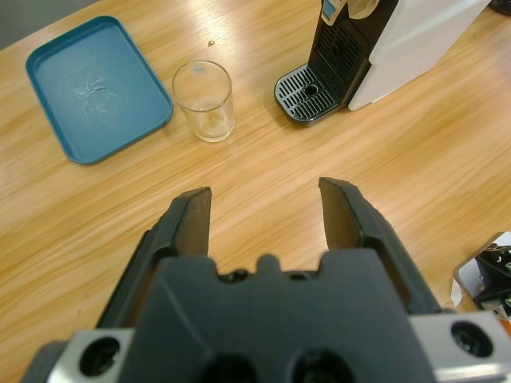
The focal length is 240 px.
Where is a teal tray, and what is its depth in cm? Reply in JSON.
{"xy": [97, 88], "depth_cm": 37.0}
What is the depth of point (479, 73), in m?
0.393
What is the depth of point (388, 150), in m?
0.360
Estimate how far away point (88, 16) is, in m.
0.401
